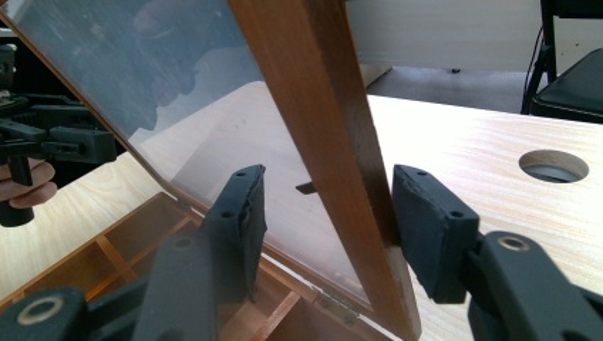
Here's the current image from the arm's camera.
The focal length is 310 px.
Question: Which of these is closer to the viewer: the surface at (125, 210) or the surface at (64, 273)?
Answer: surface at (64, 273)

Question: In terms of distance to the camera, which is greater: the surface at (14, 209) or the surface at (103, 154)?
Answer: surface at (14, 209)

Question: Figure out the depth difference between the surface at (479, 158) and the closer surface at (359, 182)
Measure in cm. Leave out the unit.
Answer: 24.5

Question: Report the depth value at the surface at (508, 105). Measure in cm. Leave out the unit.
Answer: 149.4

